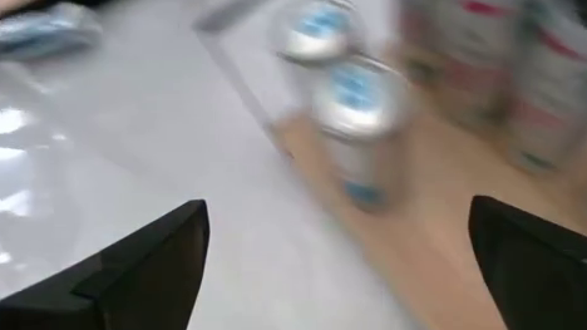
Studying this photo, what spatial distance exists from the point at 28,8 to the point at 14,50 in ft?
0.270

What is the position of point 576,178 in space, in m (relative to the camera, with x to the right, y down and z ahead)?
(0.206, 0.010, 0.291)

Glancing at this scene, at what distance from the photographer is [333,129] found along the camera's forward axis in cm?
21.6

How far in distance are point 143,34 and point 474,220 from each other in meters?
0.541

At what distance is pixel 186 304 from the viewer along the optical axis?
90 mm

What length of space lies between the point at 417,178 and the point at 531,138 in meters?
0.087

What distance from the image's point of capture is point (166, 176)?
44.3cm

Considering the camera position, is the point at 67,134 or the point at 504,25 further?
the point at 67,134

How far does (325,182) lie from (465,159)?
0.114 meters

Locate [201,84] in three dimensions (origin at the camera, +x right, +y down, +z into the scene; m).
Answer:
(-0.109, -0.095, 0.482)

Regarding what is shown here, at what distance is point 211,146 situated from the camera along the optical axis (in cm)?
44.3

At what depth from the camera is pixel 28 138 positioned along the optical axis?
1.719 ft

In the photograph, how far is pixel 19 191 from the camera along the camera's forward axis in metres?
0.491

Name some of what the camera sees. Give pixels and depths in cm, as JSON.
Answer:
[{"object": "blue cans", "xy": [348, 106], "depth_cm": 21.6}]

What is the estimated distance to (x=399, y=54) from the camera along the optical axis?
0.365m

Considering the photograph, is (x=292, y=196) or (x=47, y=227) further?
(x=47, y=227)

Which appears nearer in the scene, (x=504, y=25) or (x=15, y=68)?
(x=504, y=25)

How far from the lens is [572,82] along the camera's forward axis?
0.667ft
